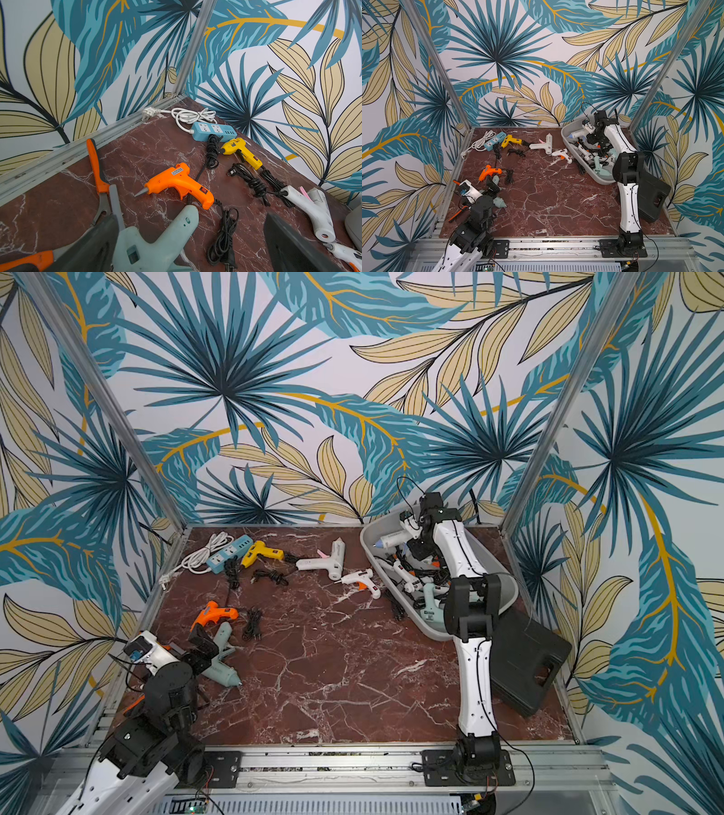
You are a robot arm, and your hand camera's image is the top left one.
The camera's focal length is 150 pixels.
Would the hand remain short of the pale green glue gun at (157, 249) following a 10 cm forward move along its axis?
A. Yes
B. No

B

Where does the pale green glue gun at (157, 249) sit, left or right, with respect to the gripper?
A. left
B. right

A

